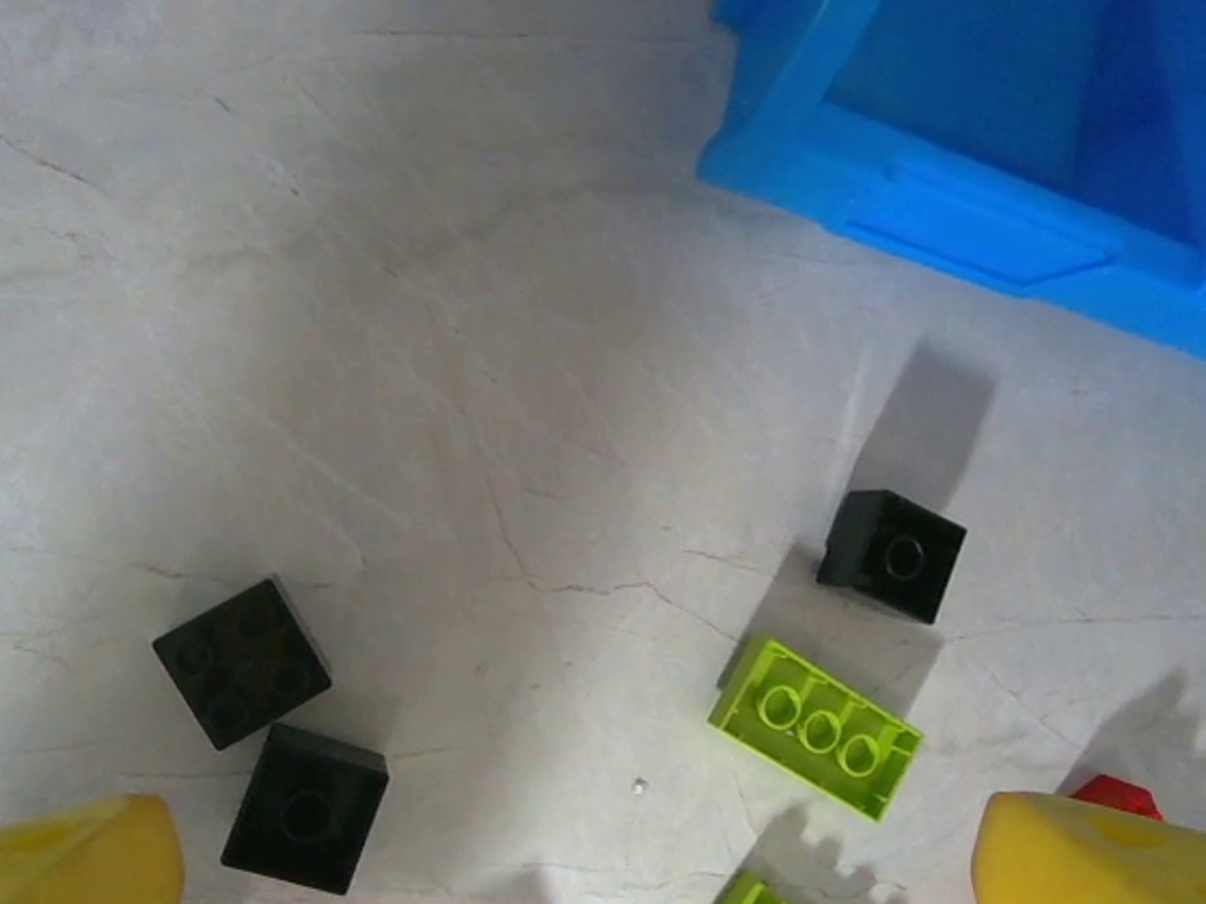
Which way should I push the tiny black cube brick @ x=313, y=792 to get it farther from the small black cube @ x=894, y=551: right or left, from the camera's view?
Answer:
Left
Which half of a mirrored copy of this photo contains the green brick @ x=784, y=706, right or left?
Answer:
Left
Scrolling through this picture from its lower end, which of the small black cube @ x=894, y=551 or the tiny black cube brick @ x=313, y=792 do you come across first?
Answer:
The tiny black cube brick
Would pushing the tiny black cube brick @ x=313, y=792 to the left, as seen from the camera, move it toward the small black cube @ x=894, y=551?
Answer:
No
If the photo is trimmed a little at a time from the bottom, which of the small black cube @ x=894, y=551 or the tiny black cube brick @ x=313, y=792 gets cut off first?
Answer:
The tiny black cube brick
